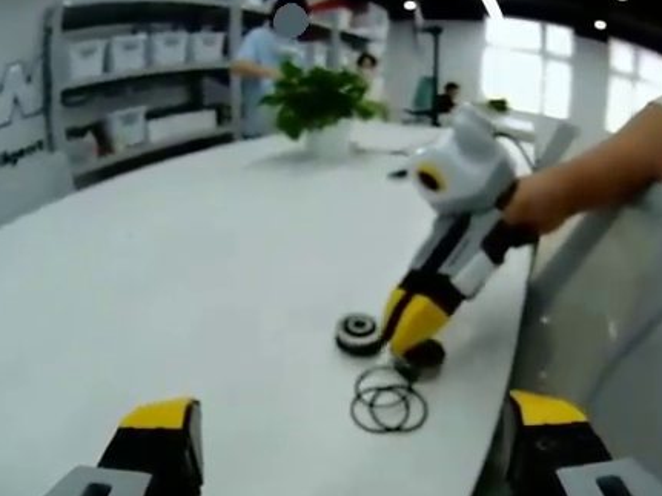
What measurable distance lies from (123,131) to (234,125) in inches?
35.95

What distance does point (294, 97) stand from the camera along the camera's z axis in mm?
847

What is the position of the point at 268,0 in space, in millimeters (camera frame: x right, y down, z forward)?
(-719, -2667, 2754)

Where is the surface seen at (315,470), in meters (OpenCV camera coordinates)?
(-0.012, 0.144, 0.177)

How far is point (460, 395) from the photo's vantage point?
226 mm

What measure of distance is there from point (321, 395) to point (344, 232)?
0.296m

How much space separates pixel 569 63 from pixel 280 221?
17.401 feet

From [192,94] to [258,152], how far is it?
206.5 centimetres

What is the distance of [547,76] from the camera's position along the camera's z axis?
11.889 feet

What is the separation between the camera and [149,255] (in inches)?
17.31

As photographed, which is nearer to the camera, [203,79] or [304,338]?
[304,338]

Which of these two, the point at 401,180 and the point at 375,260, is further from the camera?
the point at 401,180

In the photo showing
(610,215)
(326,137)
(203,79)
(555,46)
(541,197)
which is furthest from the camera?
(555,46)

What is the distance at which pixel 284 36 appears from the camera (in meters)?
1.644

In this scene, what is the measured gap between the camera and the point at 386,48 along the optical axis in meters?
4.611

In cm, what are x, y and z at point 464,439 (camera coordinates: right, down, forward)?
(9.3, 13.7, 18.9)

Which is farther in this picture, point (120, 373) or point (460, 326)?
point (460, 326)

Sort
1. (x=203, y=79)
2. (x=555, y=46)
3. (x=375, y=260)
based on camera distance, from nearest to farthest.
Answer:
(x=375, y=260) < (x=203, y=79) < (x=555, y=46)

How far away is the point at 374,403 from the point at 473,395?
0.267 ft

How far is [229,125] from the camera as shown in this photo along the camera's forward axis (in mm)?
2494

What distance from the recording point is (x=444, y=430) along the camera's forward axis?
0.652 feet

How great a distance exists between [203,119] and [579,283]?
278.6 centimetres

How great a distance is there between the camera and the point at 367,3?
361.2 cm
